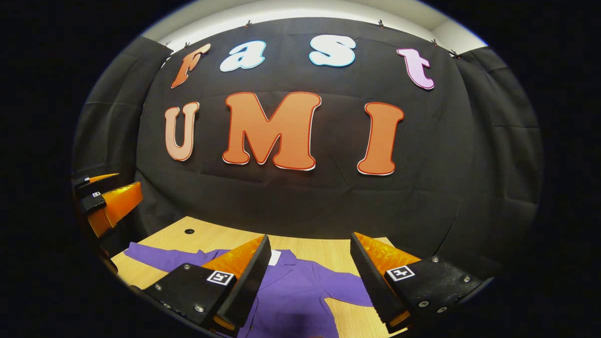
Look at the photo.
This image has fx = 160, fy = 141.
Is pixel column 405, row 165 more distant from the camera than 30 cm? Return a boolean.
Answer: True
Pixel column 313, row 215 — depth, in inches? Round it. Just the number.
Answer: 25
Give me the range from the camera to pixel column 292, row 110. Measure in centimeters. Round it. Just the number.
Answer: 50
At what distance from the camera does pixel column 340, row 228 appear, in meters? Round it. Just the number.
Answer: 0.66
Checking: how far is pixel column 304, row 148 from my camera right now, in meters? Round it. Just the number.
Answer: 0.54
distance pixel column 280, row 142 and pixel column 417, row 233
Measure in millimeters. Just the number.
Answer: 818
